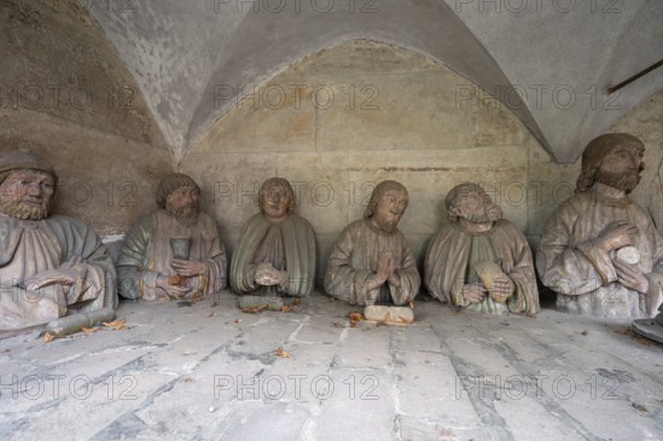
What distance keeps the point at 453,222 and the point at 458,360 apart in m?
2.14

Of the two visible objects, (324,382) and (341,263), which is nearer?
(324,382)

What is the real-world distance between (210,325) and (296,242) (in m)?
1.48

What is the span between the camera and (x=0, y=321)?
2.73 meters

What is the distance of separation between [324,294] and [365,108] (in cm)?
275

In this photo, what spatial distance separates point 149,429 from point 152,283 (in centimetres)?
275

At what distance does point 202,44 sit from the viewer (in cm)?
455

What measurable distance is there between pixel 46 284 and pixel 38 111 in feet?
6.27

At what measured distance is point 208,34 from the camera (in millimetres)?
4461

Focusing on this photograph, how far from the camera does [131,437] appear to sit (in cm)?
152

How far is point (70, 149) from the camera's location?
4011 mm

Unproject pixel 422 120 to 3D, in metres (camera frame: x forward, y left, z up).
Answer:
(5.02, -1.31, 1.44)

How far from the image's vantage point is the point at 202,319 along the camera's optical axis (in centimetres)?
337

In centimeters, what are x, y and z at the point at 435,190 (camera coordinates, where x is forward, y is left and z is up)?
(495, -148, 43)

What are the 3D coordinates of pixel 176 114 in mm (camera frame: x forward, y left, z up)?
(5175, 2285, 1570)

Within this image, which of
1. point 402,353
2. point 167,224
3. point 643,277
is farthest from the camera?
point 167,224

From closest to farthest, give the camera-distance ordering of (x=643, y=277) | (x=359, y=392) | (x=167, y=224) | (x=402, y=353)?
(x=359, y=392) < (x=402, y=353) < (x=643, y=277) < (x=167, y=224)

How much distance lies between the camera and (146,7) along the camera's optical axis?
13.8ft

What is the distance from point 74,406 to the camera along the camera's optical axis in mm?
1761

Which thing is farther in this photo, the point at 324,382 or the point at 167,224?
the point at 167,224

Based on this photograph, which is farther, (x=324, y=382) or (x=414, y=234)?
(x=414, y=234)

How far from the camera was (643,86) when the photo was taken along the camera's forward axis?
434 cm

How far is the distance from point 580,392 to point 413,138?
3.74m
